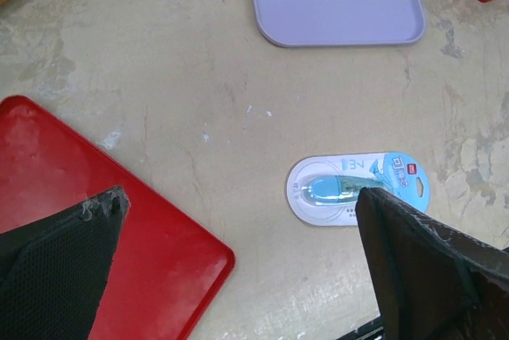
(1) What side-to-side motion aligns the claw with the lavender tray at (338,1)? Report lengths in metres. No need to be exact.
Solution: 0.09 m right.
(2) How much more forward travel do the fingers need to be level with the lavender tray? Report lengths in metres. No need to be exact.
Solution: 0.34 m.
